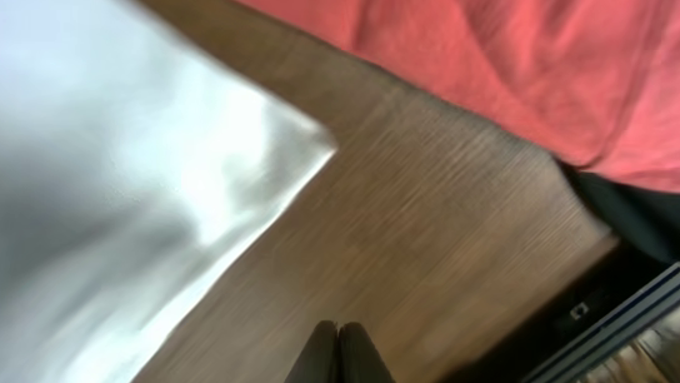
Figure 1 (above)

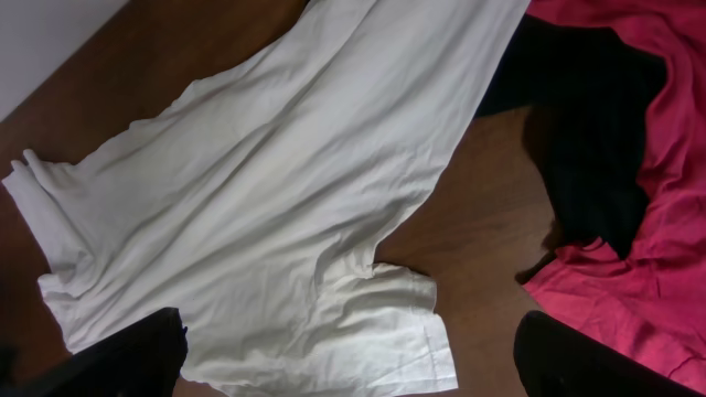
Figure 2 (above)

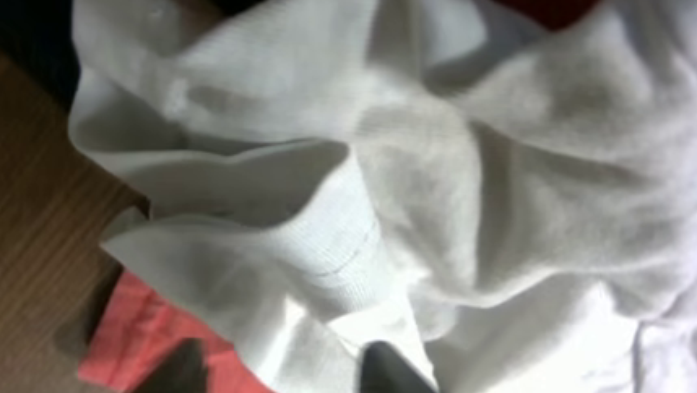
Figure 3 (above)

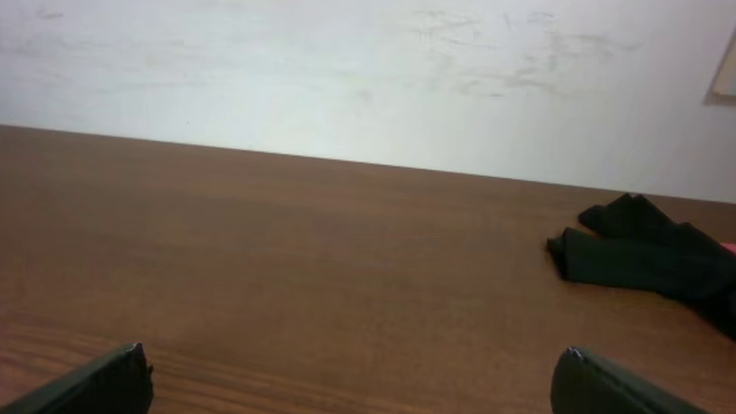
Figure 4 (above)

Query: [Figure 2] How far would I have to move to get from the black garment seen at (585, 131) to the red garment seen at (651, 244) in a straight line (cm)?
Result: 10.6
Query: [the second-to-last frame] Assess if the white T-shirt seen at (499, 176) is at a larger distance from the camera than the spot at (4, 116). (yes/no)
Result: No
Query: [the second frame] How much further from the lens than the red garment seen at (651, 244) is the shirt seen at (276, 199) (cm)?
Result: 11.0
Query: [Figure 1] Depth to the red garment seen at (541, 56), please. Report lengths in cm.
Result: 10.3
